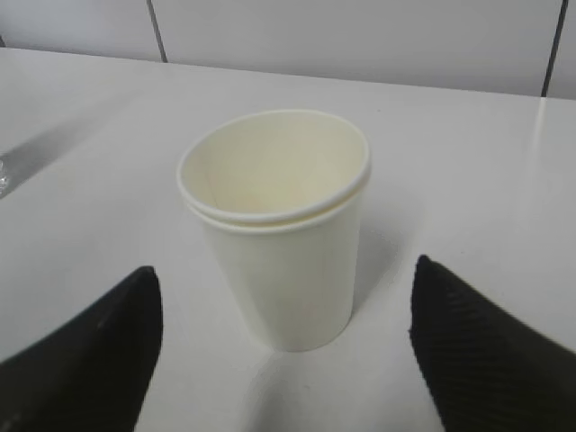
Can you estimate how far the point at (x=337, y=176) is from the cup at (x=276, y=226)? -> Straight line: 2.5 in.
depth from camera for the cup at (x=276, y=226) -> 5.6 in from the camera.
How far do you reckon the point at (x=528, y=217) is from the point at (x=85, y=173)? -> 12.2 in or so.
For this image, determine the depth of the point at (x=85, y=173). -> Roughly 13.6 in from the viewpoint.
